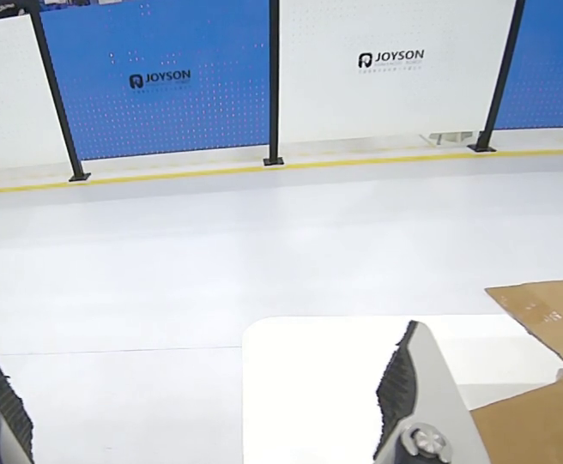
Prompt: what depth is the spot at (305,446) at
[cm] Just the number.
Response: 39.5

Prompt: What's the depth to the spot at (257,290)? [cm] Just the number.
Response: 170.1

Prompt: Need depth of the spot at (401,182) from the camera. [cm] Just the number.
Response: 266.0

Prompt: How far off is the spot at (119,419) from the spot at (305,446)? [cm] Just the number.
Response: 95.1

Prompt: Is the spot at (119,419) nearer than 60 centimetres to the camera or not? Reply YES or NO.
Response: NO

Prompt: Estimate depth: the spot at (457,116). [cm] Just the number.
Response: 303.6

